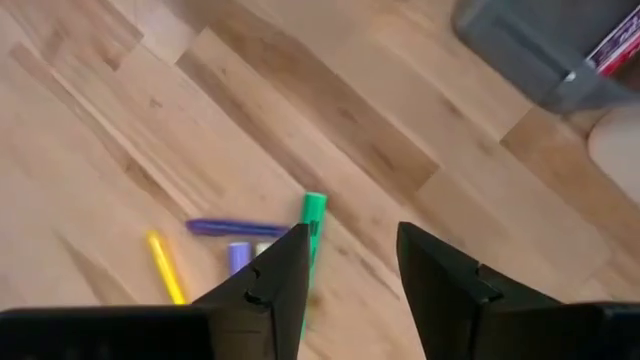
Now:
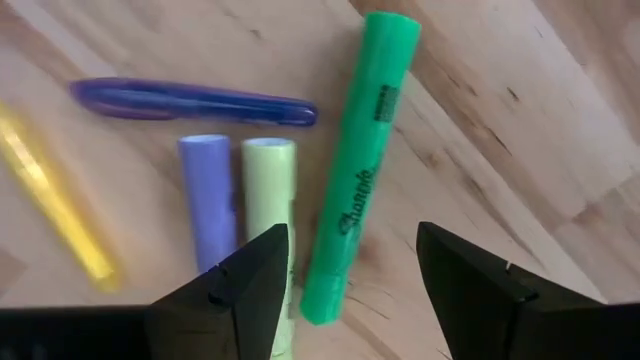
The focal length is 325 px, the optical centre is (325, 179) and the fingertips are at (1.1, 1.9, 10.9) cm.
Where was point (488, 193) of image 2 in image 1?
[375, 269]
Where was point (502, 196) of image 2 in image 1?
[382, 271]
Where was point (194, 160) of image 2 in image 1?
[233, 254]
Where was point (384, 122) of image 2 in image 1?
[314, 235]
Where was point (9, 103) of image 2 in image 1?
[157, 230]
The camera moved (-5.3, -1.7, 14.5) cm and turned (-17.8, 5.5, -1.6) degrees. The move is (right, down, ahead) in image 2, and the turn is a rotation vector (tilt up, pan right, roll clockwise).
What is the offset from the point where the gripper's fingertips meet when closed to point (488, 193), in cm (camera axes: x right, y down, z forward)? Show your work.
Same point in image 1: (375, 269)
Lens distortion: small
Corrected for the turn = (375, 269) rotated by (17.8, -5.5, 1.6) degrees = (341, 166)
Parallax in x = 341 - 488 = -147 px
Pixels from centre = 341 - 325 = 16 px
Depth = (focal length * move right - pixels from centre * move ahead) / parallax = (325 * (-5.3) - 16 * 14.5) / (-147) = (-1722.5 - 232) / (-147) = -1954.5 / (-147) = 13.3 cm
Right of the camera = (x - centre x) * depth / focal length = (488 - 325) * 13.3 / 325 = 6.7 cm
Down from the camera = (y - centre y) * depth / focal length = (193 - 179) * 13.3 / 325 = 0.6 cm
Offset = (right, down, depth) - fingertips = (6.7, 0.6, 13.3) - (1.1, 1.9, 10.9) = (5.6, -1.3, 2.4) cm
Between the fingers? no
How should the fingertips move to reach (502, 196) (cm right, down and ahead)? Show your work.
Same point in image 1: (382, 271)
Lens distortion: small
Corrected for the turn = (382, 271) rotated by (17.8, -5.5, 1.6) degrees = (347, 168)
Parallax in x = 347 - 502 = -155 px
Pixels from centre = 347 - 325 = 22 px
Depth = (focal length * move right - pixels from centre * move ahead) / parallax = (325 * (-5.3) - 22 * 14.5) / (-155) = (-1722.5 - 319) / (-155) = -2041.5 / (-155) = 13.2 cm
Right of the camera = (x - centre x) * depth / focal length = (502 - 325) * 13.2 / 325 = 7.2 cm
Down from the camera = (y - centre y) * depth / focal length = (196 - 179) * 13.2 / 325 = 0.7 cm
Offset = (right, down, depth) - fingertips = (7.2, 0.7, 13.2) - (1.1, 1.9, 10.9) = (6.1, -1.2, 2.3) cm
Between the fingers? no
